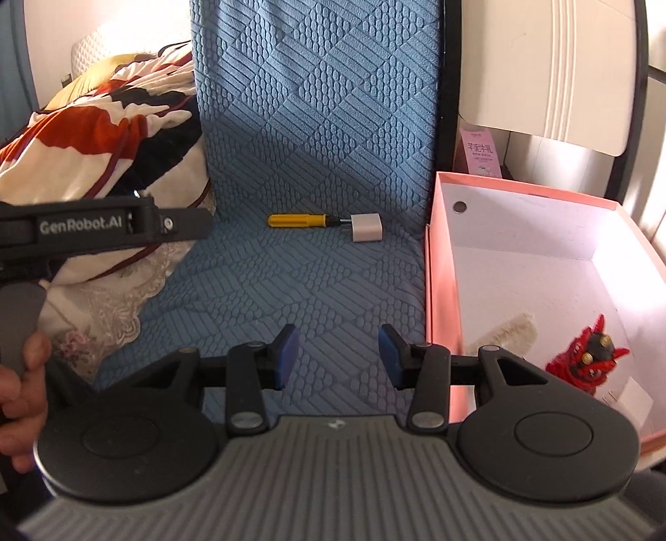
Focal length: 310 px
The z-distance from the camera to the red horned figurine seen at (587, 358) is 8.0 inches.
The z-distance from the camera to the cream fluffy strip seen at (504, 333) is 9.5 inches.
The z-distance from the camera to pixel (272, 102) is 15.2 inches.
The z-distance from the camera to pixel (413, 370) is 3.6 inches.
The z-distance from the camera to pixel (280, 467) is 1.8 inches.
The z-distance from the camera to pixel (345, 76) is 13.7 inches.
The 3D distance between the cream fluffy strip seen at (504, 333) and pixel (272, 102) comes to 15.9 inches.
